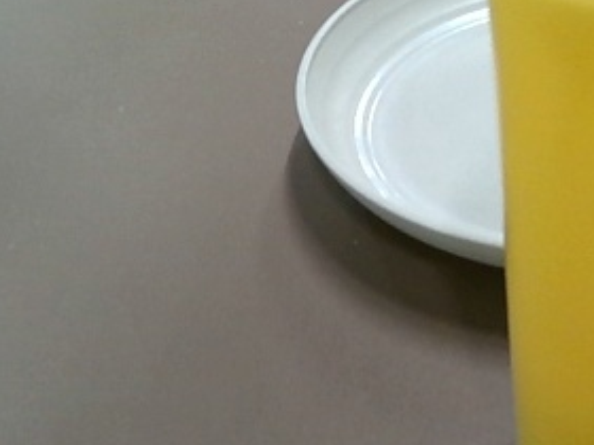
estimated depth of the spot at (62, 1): 43.7 cm.
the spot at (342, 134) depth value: 27.9 cm.
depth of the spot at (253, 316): 24.9 cm.
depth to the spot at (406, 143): 28.4 cm.
